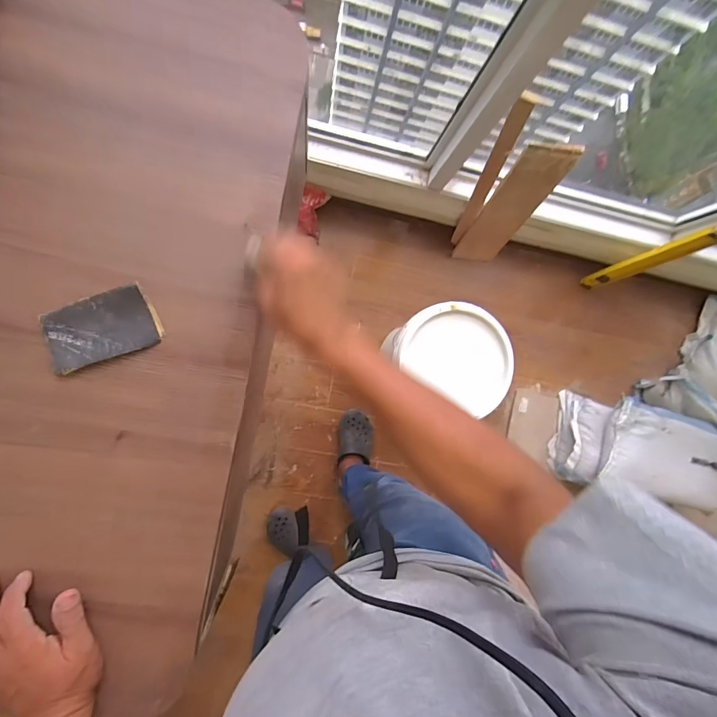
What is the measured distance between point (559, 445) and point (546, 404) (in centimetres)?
14.8

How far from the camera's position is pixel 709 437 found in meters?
1.216

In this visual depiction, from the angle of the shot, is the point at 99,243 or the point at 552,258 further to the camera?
the point at 552,258

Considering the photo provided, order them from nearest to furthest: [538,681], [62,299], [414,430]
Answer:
[538,681] → [414,430] → [62,299]

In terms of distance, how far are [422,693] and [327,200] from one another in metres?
1.235

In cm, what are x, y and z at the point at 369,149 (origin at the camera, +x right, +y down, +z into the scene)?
(3.2, -58.2, 109.6)

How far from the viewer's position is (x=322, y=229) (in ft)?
4.226

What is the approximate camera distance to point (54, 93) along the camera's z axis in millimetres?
436

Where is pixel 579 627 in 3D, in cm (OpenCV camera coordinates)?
(12.6, 15.3, 22.4)

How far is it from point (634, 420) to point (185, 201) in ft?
4.363

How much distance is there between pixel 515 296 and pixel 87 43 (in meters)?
1.263

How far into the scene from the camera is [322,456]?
130.5 cm

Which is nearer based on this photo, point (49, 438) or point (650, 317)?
point (49, 438)

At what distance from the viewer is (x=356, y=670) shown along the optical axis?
254mm

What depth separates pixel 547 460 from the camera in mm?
1377

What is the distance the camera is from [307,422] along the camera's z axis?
128.8 centimetres

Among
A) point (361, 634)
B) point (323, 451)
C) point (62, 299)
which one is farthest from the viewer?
point (323, 451)

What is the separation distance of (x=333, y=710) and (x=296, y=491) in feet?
3.599

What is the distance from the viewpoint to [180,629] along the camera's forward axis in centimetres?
46.2

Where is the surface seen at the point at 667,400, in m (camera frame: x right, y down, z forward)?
(1.023, 0.141, 1.303)

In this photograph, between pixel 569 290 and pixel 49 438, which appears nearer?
pixel 49 438

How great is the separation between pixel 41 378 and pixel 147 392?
10.8cm

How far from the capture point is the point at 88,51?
440mm
